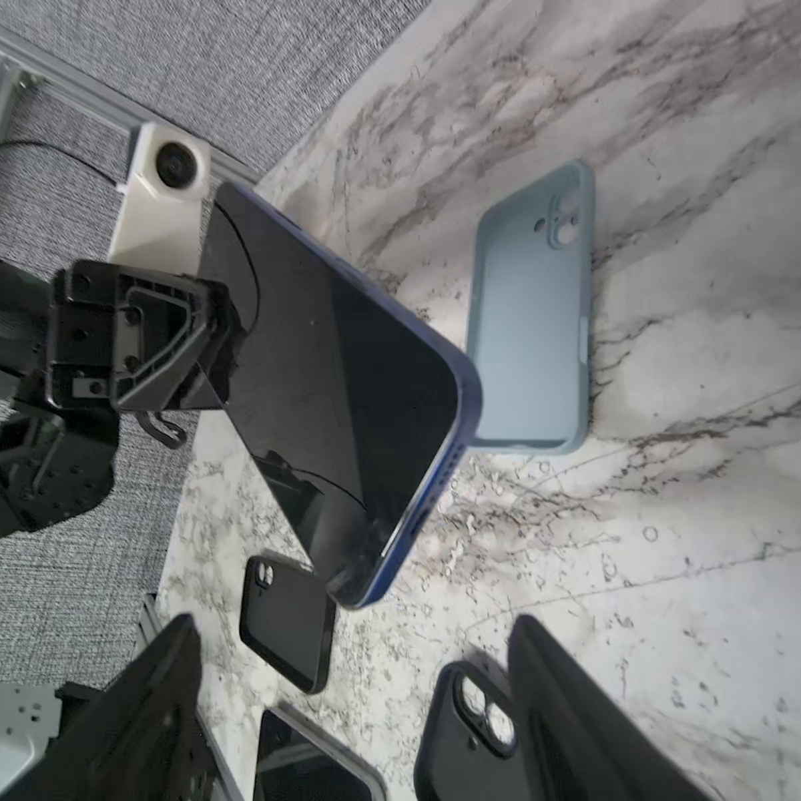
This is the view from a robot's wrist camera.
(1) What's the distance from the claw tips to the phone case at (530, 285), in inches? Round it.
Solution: 9 inches
